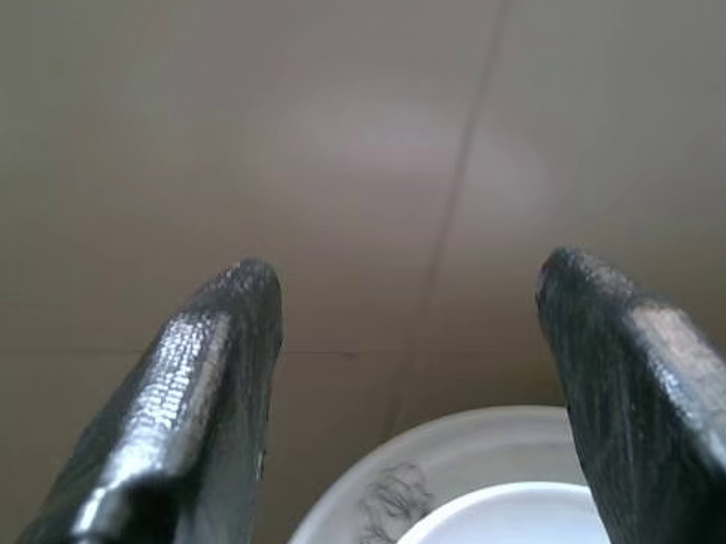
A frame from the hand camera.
**Question:** From where this photo was taken, how far away is the spot at <245, 310>?
[a] 7.9 cm [b] 12.2 cm [c] 18.8 cm [d] 5.2 cm
**Answer:** a

**Question:** what depth is the spot at <242, 525> at
[a] 3.5 cm [b] 1.6 cm [c] 16.8 cm [d] 7.6 cm
**Answer:** d

**Question:** Does the spot at <574, 172> or the spot at <471, 514> sit farther from the camera?
[a] the spot at <574, 172> [b] the spot at <471, 514>
**Answer:** a

**Question:** What's the camera's distance to the spot at <263, 276>?
[a] 9.8 cm [b] 18.7 cm
**Answer:** a

**Question:** Please identify which of the spot at <671, 310> and the spot at <106, 176> is nearest the camera.
[a] the spot at <671, 310> [b] the spot at <106, 176>
**Answer:** a

**Question:** How far would I have to move to get from the spot at <671, 310> to the spot at <242, 525> in a straight line?
[a] 3.8 cm [b] 5.9 cm
**Answer:** b

**Question:** What's the spatial distance between the spot at <574, 172> and the spot at <263, 276>?
[a] 10.3 cm [b] 18.3 cm
**Answer:** b

